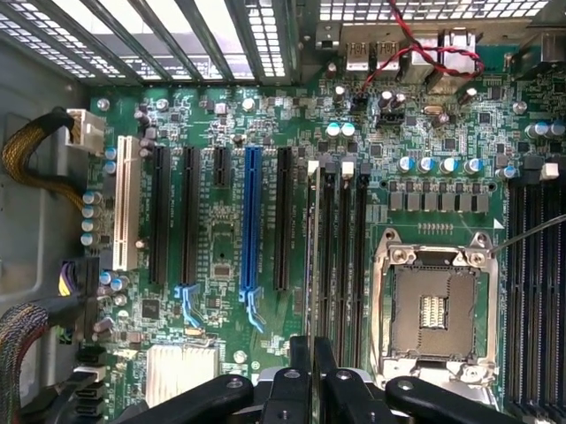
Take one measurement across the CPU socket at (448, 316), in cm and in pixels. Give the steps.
Physical span: about 7.7 cm
Edge pixels: (371, 314), (497, 318)
Apparent span = sqrt((497 - 371)^2 + (318 - 314)^2) = 126 px
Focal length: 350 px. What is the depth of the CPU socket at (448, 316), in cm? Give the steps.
Depth = focal length * physical span / apparent span = 350 * 7.7 / 126 = 21.4 cm
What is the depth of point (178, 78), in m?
0.225
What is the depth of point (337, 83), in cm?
22.5
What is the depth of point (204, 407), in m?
0.081
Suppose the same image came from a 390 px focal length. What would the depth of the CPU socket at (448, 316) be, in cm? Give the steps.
Depth = focal length * physical span / apparent span = 390 * 7.7 / 126 = 23.8 cm
